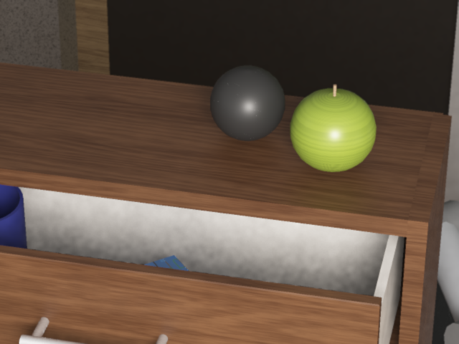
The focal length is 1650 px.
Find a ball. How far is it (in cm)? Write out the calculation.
Pixel: (247, 103)
Opposite edges: (221, 129), (274, 76)
Apparent size = sqrt((274 - 221)^2 + (129 - 76)^2) = 75 px
True size: about 6.6 cm
Depth = focal length * true size / apparent size = 1650 * 6.6 / 75 = 145.2 cm
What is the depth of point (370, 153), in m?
1.452
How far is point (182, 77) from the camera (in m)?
3.716
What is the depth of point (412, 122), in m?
1.497
